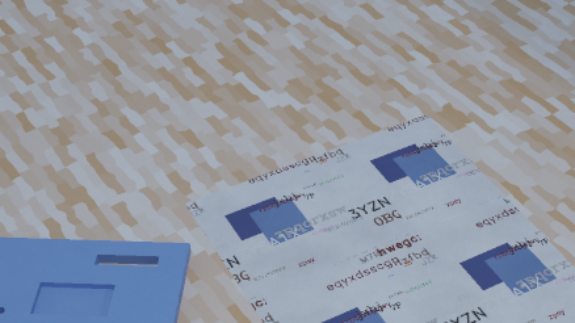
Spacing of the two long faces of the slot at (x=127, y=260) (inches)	0.4
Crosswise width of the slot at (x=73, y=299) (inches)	1.1
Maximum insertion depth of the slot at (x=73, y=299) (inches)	0.2
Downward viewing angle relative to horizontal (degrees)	41
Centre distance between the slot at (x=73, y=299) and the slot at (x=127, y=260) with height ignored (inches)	1.8
